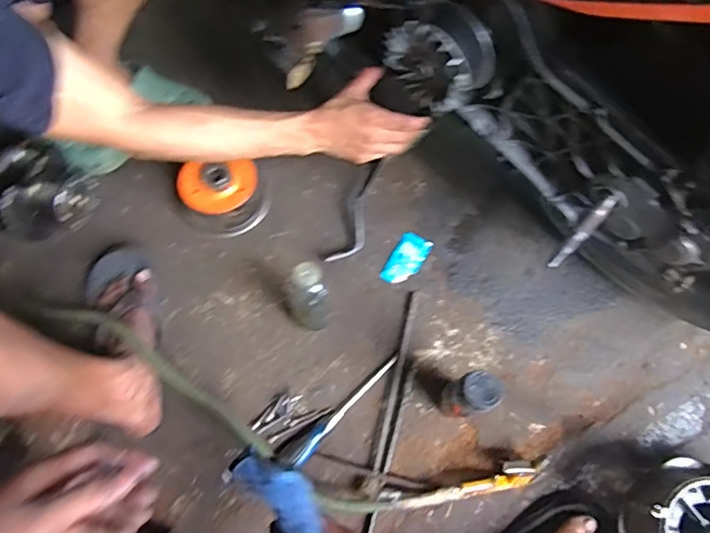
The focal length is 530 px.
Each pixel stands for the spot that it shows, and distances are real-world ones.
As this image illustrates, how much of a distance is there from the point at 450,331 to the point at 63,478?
0.590m

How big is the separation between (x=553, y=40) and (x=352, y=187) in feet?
1.395

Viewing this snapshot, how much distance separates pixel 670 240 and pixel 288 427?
55.5 cm

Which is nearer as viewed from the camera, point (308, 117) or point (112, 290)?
point (308, 117)

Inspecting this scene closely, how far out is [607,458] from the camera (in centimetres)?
78.3

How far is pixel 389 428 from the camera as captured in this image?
781mm

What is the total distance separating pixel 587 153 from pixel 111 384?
0.633 metres

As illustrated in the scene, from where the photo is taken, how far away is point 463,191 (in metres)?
0.915

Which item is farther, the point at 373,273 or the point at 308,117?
the point at 373,273

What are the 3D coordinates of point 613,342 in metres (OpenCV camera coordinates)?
(0.409, 0.120, 0.842)

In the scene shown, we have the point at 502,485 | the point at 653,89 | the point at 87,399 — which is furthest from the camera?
the point at 502,485

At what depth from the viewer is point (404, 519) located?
29.72 inches

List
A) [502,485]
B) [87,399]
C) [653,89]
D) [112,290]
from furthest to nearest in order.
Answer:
[112,290], [502,485], [87,399], [653,89]

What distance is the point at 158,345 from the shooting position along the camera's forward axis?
821 millimetres

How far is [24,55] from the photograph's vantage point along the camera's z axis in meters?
0.510

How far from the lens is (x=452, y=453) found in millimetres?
791

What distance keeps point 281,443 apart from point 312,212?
37.0 centimetres

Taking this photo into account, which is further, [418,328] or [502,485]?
[418,328]

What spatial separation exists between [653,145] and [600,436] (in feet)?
1.547

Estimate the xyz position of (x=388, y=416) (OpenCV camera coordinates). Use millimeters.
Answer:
(49, 221, 787)

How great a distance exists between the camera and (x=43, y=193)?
2.681 ft

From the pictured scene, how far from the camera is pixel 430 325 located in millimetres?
840

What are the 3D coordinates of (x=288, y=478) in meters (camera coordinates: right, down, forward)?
(-0.060, 0.193, 0.486)
